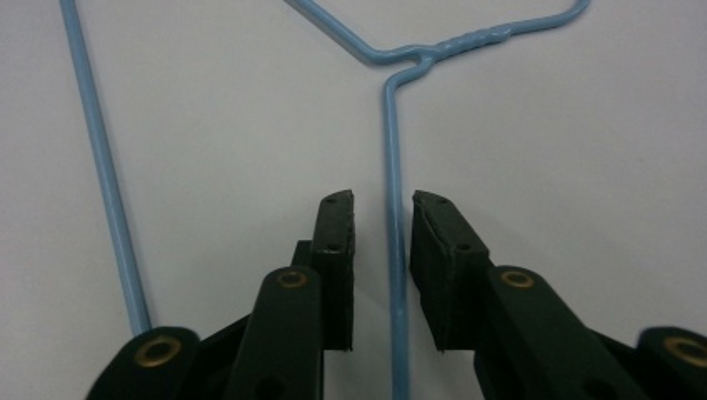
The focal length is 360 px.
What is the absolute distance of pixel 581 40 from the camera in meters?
0.136

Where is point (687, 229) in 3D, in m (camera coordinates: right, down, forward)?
(0.105, 0.009, 0.113)

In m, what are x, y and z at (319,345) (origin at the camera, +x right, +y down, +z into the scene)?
(-0.005, 0.021, 0.052)

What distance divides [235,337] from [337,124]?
79mm

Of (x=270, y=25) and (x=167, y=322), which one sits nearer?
(x=167, y=322)

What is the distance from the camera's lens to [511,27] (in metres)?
0.136

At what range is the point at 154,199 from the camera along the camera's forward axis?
0.372 ft

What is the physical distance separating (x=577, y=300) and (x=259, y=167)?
0.105 meters

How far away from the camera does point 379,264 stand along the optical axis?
10.8 cm

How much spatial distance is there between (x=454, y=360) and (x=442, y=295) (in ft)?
0.129

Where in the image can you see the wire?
[389, 167]

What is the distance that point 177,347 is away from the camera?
5.5cm

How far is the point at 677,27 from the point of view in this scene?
139 millimetres

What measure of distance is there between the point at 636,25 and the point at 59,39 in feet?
0.715

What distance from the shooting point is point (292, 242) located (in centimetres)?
11.0

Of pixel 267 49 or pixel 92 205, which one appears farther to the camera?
pixel 267 49

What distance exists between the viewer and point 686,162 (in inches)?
4.75
